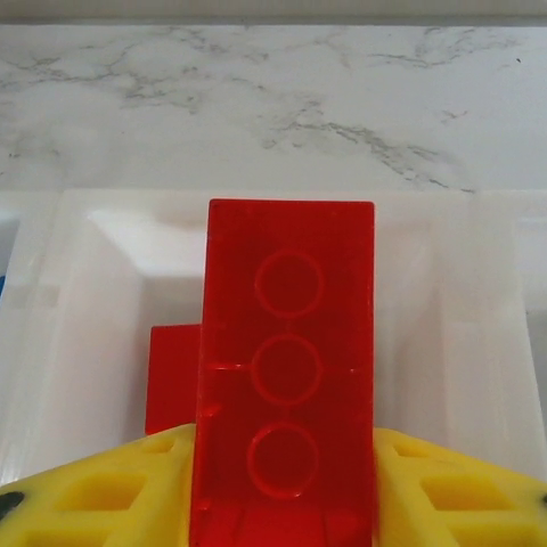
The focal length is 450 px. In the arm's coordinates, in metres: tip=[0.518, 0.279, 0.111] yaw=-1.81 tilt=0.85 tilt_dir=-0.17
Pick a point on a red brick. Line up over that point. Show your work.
Red brick: at (288, 376)
Spot straight below the gripper: (285, 450)
Error right in the picture ~ 0.002 m
Error up in the picture ~ 0.011 m
Picture right, in the arm's axes = (cos(yaw), sin(yaw)) = (cos(-1.81), sin(-1.81)) = (-0.237, -0.972)
Picture up, in the arm's axes = (-sin(yaw), cos(yaw)) = (0.972, -0.237)
Move = error right * picture right + error up * picture up = 0.002 * (-0.237, -0.972) + 0.011 * (0.972, -0.237) = (0.010, -0.005) m
Target = tip + move = (0.518, 0.279) + (0.010, -0.005) = (0.528, 0.274) m
Length of the move = sqrt(0.010**2 + (-0.005)**2) = 0.011 m
Already lined up (within 0.02 m)? 0.011 < 0.02, so yes
